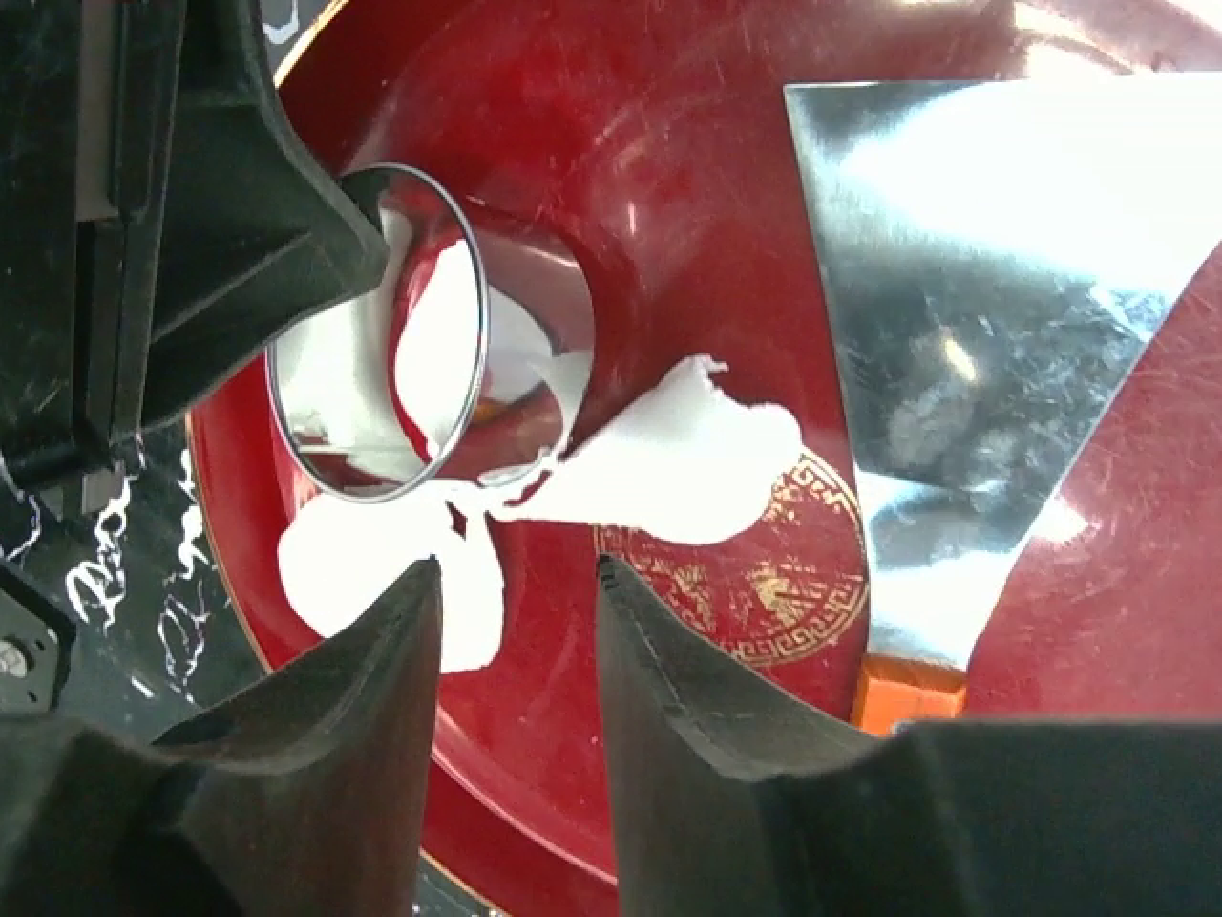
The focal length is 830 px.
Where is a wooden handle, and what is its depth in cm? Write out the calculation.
Pixel: (905, 688)
Endpoints: (857, 692), (961, 708)
Apparent size = sqrt((961 - 857)**2 + (708 - 692)**2) = 105 px
True size ~ 2.3 cm
Depth = focal length * true size / apparent size = 830 * 2.3 / 105 = 18.2 cm
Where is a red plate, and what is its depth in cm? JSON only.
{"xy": [590, 115], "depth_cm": 17.8}
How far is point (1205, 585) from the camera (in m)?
0.169
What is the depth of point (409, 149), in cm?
19.7
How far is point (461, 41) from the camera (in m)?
0.182
